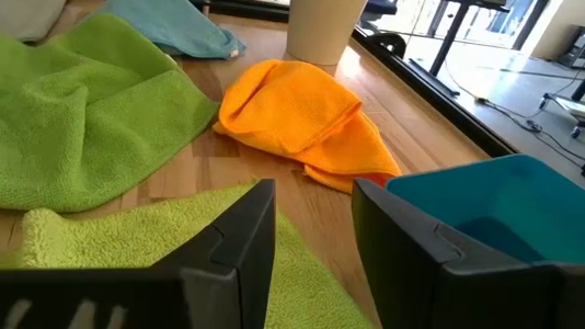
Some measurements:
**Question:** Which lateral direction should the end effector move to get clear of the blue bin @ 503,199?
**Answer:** left

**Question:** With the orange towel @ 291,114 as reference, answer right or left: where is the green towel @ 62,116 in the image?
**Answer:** left

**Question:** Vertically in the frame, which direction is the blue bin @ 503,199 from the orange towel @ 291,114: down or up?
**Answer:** down

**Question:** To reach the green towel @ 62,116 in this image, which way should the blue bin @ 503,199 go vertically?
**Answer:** up

